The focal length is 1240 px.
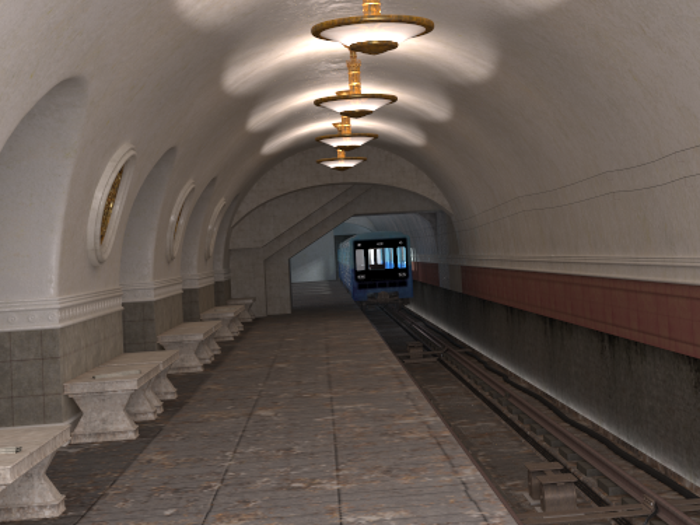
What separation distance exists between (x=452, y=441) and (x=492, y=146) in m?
10.5

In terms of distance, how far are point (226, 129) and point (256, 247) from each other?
1226 cm

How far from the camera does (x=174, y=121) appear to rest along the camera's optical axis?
13957mm

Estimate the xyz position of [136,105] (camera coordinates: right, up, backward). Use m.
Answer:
(-1.96, 1.46, -11.62)

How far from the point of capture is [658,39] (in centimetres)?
956

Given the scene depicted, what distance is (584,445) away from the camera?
13.6 meters

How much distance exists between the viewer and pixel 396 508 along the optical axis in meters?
7.14

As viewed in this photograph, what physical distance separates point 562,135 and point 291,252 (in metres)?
17.6

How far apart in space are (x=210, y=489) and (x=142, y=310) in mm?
8716

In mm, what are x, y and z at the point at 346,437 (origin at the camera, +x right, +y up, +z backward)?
(-18, -1375, -9992)

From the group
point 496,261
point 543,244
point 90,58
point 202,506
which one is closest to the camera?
point 202,506

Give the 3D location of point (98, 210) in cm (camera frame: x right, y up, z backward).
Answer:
(-232, 49, -1177)

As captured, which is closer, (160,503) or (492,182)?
(160,503)

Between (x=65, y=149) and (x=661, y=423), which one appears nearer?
(x=65, y=149)

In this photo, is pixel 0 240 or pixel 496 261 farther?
pixel 496 261

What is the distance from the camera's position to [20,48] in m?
7.53

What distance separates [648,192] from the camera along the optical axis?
12.2m

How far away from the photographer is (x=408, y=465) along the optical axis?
8507mm

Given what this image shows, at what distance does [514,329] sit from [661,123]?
40.3 ft

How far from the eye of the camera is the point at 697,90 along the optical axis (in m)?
9.54

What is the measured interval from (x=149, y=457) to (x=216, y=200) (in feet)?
45.6

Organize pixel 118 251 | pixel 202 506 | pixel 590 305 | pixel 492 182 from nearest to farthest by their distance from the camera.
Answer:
pixel 202 506 < pixel 118 251 < pixel 590 305 < pixel 492 182

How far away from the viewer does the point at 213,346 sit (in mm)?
19722
